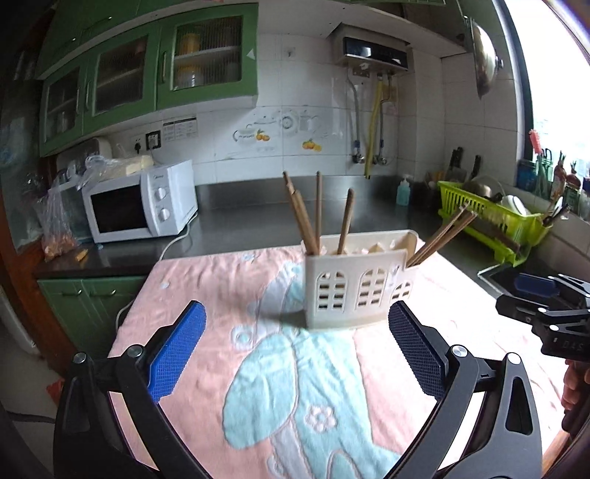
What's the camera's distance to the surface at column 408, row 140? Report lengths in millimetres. The surface at column 408, row 140 sits about 1031 mm away.
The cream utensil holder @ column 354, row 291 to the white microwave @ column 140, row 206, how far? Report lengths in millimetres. Straight line: 751 mm.
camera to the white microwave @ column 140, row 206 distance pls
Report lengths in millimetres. It's roughly 665 mm from the lens.
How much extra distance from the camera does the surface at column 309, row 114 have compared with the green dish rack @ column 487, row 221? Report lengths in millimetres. It's 433 mm farther away.
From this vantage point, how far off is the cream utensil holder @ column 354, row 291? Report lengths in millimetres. I'd estimate 322 mm.
